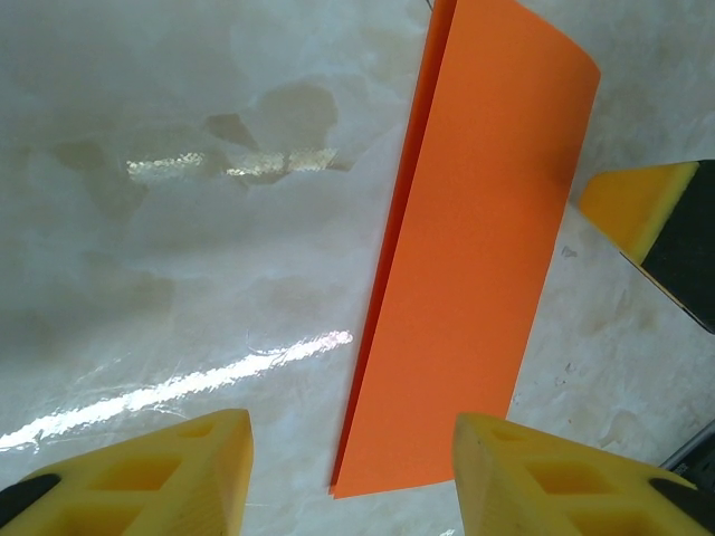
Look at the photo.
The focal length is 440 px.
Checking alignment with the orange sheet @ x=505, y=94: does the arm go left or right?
Right
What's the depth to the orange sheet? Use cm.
17.1cm
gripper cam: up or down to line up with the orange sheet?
Up
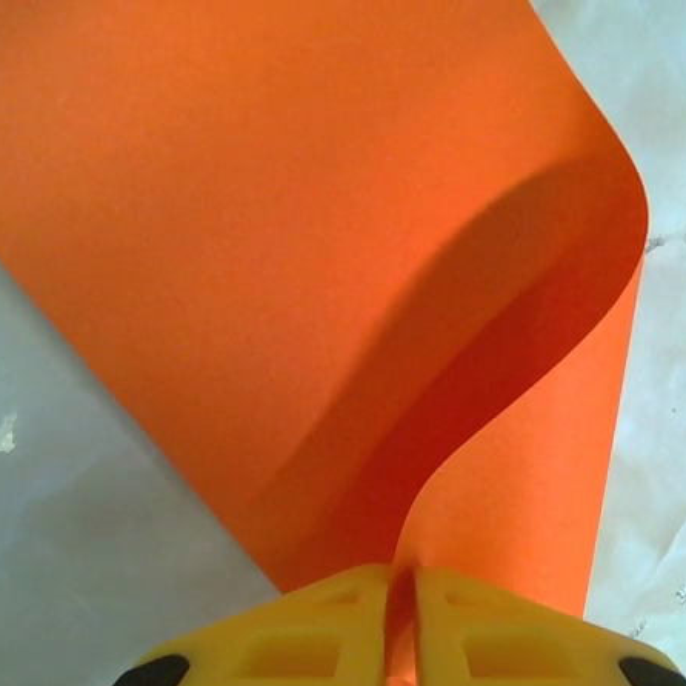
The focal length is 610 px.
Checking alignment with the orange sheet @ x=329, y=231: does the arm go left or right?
Left
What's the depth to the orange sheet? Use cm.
10.1cm
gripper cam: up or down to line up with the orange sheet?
Up
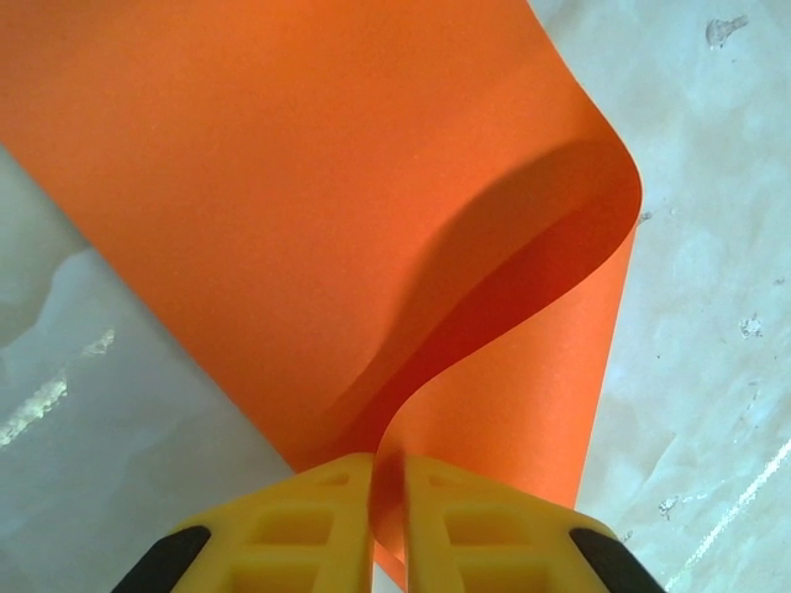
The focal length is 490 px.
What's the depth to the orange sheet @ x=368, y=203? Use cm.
9.4cm
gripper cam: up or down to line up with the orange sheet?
Up
